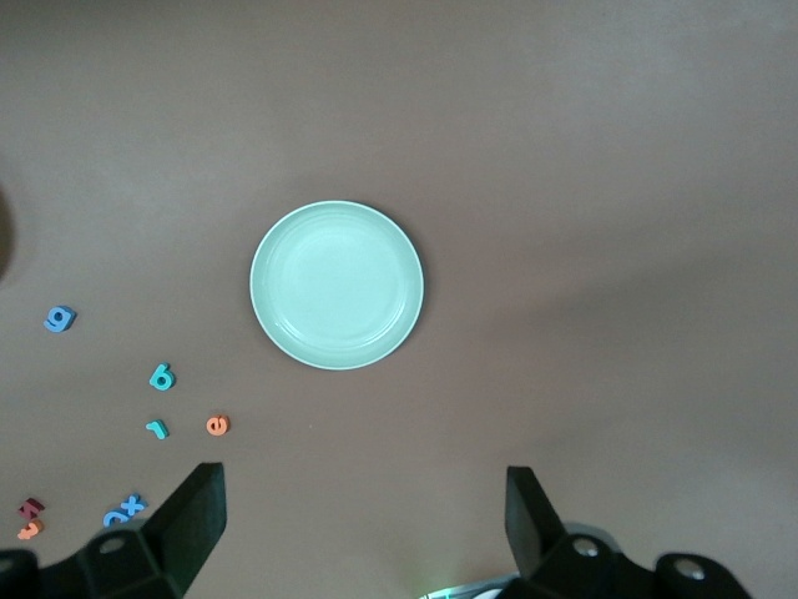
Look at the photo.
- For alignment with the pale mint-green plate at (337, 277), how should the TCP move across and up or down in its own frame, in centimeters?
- You'd move 6.2 centimeters to the left and 4.0 centimeters up.
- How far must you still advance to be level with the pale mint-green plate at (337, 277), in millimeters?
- 415 millimeters along the approach axis.
